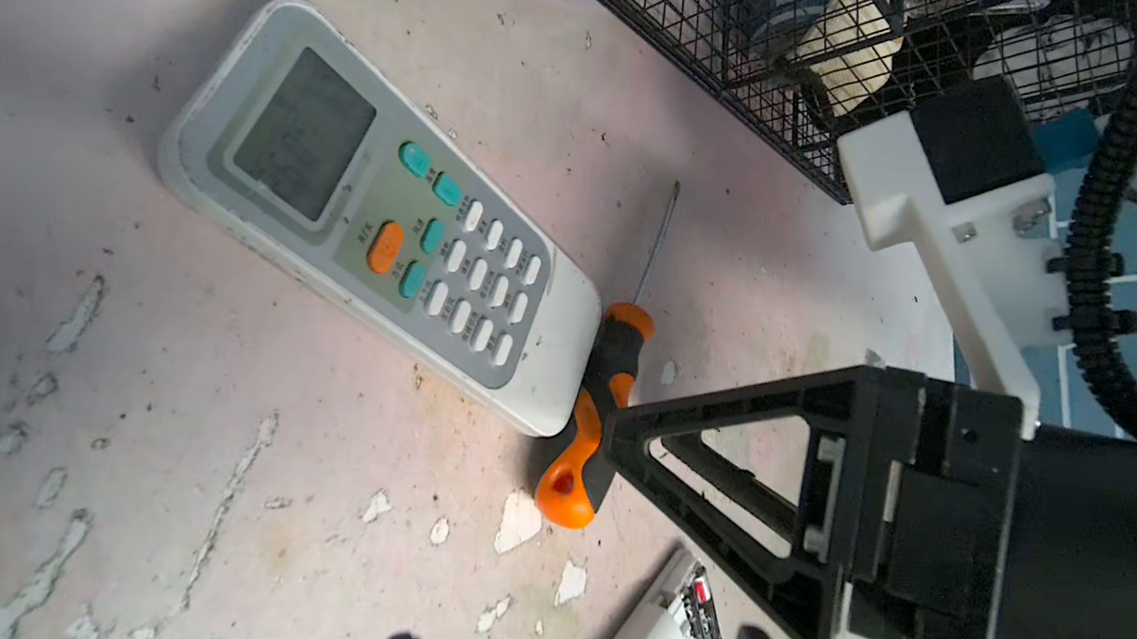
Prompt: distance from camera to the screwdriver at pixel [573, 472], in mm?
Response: 203

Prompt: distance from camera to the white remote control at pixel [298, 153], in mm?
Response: 148

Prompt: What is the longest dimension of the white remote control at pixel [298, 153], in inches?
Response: 5.2

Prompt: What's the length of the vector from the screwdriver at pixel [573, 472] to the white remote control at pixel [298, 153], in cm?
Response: 12.0

